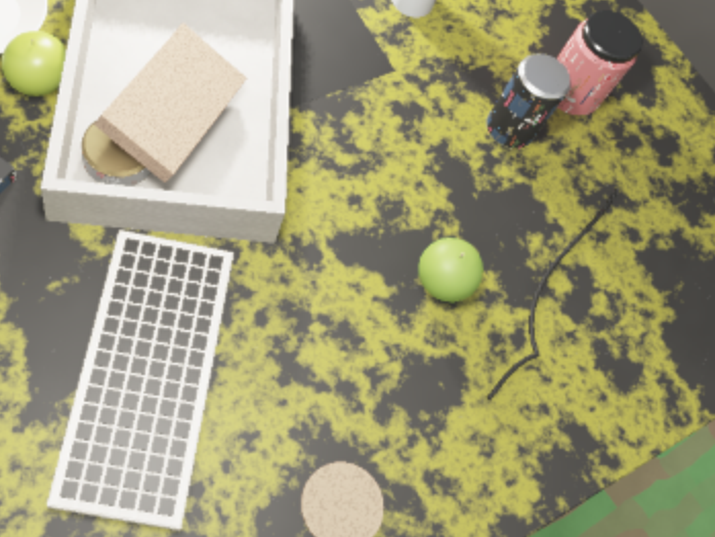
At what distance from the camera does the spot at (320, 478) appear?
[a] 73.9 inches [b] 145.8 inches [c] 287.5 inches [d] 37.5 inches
d
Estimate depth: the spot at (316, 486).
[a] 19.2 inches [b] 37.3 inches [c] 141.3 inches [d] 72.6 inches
b
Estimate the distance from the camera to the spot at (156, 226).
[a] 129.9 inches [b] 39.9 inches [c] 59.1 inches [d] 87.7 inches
b
